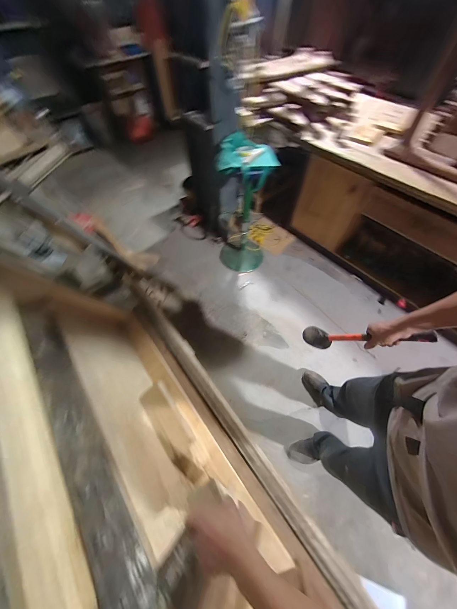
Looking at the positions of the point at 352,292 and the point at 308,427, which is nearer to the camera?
the point at 308,427

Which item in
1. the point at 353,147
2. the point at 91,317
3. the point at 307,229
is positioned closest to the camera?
the point at 91,317

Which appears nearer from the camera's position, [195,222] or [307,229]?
[307,229]

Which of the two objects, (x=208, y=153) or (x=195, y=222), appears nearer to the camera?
(x=208, y=153)

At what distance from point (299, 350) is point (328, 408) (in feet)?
1.261

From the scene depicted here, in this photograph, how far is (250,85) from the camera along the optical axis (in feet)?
4.887

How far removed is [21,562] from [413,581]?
1.567 m

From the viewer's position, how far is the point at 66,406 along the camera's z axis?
56.0 centimetres

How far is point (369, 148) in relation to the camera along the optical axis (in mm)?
1302

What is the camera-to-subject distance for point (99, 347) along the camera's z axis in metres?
0.832

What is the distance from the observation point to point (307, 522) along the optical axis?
0.707m

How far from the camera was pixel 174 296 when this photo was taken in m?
1.717

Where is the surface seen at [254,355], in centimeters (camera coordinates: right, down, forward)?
(17.6, 35.1, 139.8)

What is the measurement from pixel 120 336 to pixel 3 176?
737 millimetres

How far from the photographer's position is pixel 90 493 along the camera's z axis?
0.457 m

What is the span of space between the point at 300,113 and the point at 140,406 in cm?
200.6

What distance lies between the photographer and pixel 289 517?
69.8 centimetres

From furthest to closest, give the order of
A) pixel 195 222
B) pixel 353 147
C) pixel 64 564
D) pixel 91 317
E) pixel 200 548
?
pixel 195 222 → pixel 353 147 → pixel 91 317 → pixel 200 548 → pixel 64 564

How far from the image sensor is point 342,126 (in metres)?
1.414

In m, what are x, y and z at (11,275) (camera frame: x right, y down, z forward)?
(-0.740, -0.099, 0.699)

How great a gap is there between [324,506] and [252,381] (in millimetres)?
665

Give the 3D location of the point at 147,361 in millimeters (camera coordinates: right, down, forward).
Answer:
(-398, 281, 1009)

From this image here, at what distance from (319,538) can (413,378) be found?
0.649 metres
